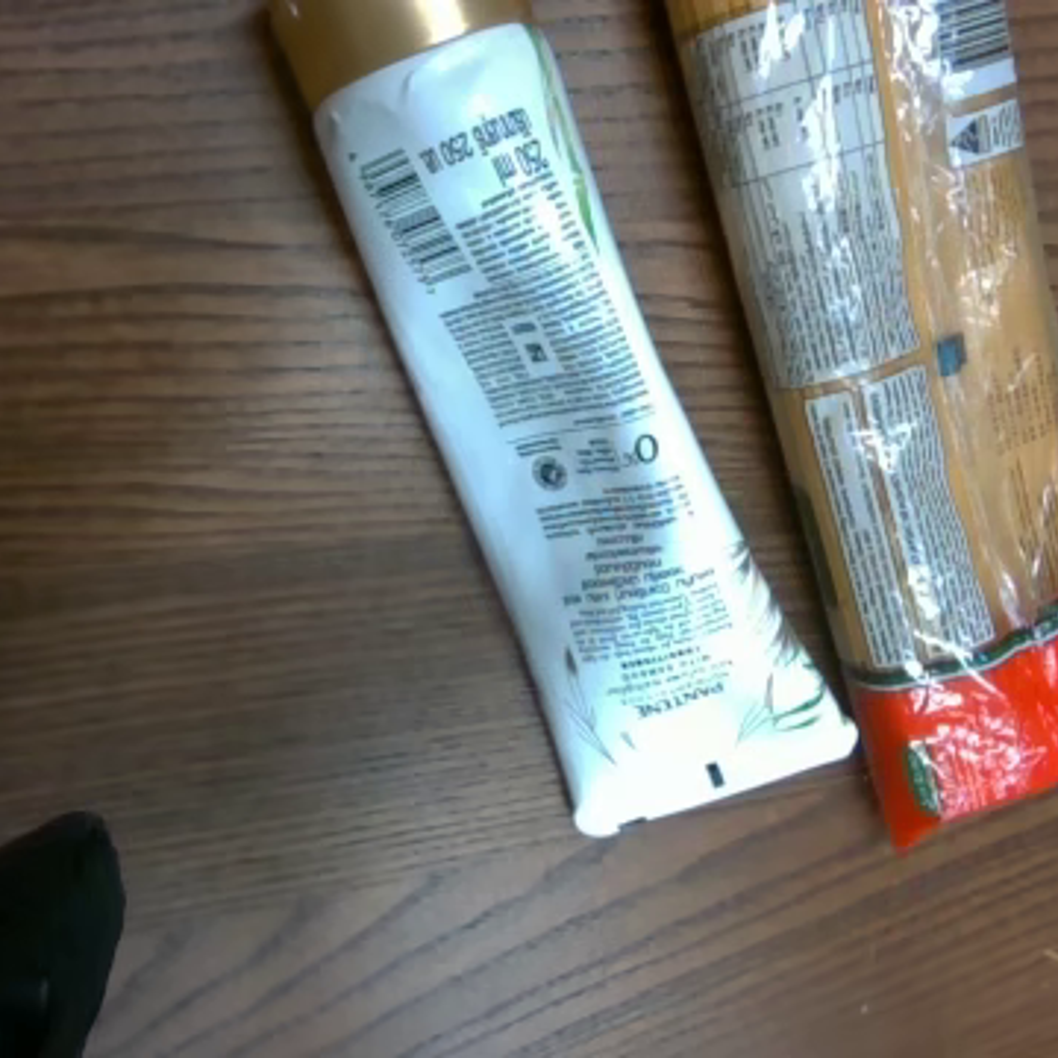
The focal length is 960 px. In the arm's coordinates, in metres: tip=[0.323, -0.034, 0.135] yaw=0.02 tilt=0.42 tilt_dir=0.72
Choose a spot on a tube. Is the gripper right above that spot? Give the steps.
Tube: at (559, 442)
Where the gripper would land: (406, 560)
Gap right in the picture ≈ 0.030 m
Gap up in the picture ≈ 0.031 m
Picture right, in the arm's axes = (cos(yaw), sin(yaw)) = (cos(0.02), sin(0.02)) = (1.000, 0.020)
Picture up, in the arm's axes = (-sin(yaw), cos(yaw)) = (-0.020, 1.000)
Move = gap right · picture right + gap up · picture up = 0.030 · (1.000, 0.020) + 0.031 · (-0.020, 1.000) = (0.029, 0.032) m
Goal = tip + move = (0.323, -0.034) + (0.029, 0.032) = (0.352, -0.002) m
Distance to move = √(0.029² + 0.032²) = 0.043 m
Lined up (within 0.02 m)? 0.043 ≥ 0.02, so no
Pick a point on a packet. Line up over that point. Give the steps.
Packet: at (927, 354)
Where the gripper would land: (406, 560)
Gap right in the picture ≈ 0.120 m
Gap up in the picture ≈ 0.052 m
Picture right, in the arm's axes = (cos(yaw), sin(yaw)) = (cos(0.02), sin(0.02)) = (1.000, 0.020)
Picture up, in the arm's axes = (-sin(yaw), cos(yaw)) = (-0.020, 1.000)
Move = gap right · picture right + gap up · picture up = 0.120 · (1.000, 0.020) + 0.052 · (-0.020, 1.000) = (0.119, 0.054) m
Goal = tip + move = (0.323, -0.034) + (0.119, 0.054) = (0.442, 0.020) m
Distance to move = √(0.119² + 0.054²) = 0.131 m
Lined up before the move (within 0.02 m)? 0.131 ≥ 0.02, so no
